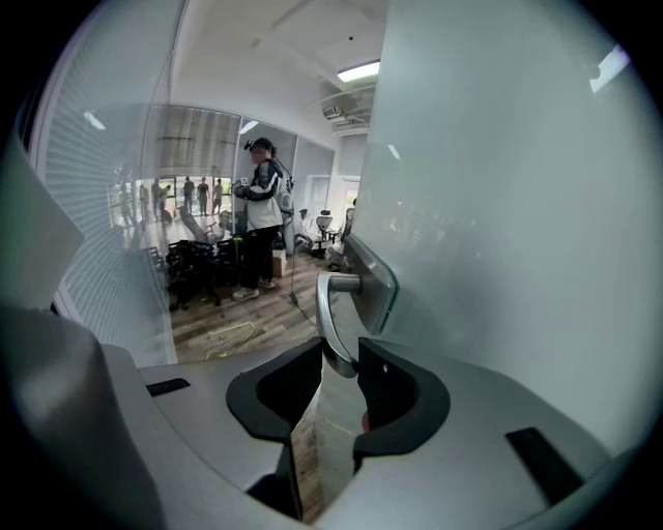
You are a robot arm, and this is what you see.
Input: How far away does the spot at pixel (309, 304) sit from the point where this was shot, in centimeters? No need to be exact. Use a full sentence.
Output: The camera is separated from the spot at pixel (309, 304) by 175 cm.
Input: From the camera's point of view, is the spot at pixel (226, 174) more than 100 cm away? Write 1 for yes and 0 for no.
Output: 1
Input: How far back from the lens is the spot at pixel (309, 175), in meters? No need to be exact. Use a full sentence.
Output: The spot at pixel (309, 175) is at a depth of 3.04 m.
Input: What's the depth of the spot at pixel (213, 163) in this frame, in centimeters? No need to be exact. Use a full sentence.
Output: Looking through the camera, the spot at pixel (213, 163) is about 178 cm away.
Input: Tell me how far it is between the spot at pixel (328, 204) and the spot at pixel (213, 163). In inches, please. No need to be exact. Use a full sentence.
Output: A string stretched from the spot at pixel (328, 204) to the spot at pixel (213, 163) would measure 101 in.
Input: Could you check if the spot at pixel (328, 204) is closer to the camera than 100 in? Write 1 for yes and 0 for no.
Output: 0
